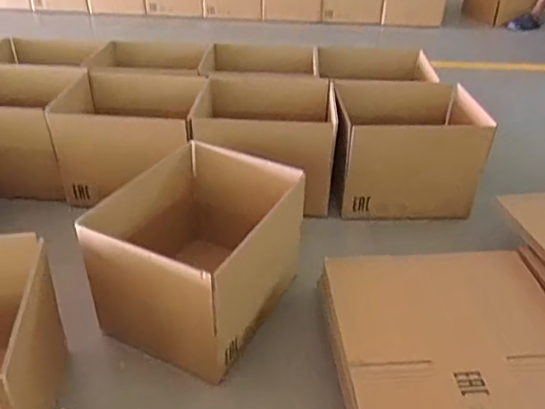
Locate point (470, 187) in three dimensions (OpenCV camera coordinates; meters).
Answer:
(0.553, -0.046, 1.436)

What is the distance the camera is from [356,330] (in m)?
1.000

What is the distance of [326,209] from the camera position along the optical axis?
1506 mm

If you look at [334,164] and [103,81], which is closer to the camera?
[334,164]

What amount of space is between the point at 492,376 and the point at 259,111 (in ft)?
3.373

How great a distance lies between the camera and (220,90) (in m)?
1.595

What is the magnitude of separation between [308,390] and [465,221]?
736 mm

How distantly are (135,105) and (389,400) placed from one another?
1.142m

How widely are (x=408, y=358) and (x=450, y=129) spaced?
0.703 meters

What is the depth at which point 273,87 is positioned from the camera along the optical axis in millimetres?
1569

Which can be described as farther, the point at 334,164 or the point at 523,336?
the point at 334,164

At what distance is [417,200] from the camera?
1526mm

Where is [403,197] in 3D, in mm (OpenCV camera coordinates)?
(392, -20, 1538)

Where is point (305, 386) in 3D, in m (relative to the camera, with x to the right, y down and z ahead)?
(0.066, 0.366, 1.033)

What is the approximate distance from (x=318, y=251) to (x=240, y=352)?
58.6 cm

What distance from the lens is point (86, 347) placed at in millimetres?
1147

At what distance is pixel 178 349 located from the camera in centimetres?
105.4

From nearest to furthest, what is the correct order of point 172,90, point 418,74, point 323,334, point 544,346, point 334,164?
point 544,346, point 323,334, point 334,164, point 172,90, point 418,74

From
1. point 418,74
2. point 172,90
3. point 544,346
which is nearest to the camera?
point 544,346

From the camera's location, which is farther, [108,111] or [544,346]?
[108,111]

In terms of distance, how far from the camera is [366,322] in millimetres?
1014

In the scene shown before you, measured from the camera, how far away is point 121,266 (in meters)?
0.986

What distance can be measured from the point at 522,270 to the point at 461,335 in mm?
260
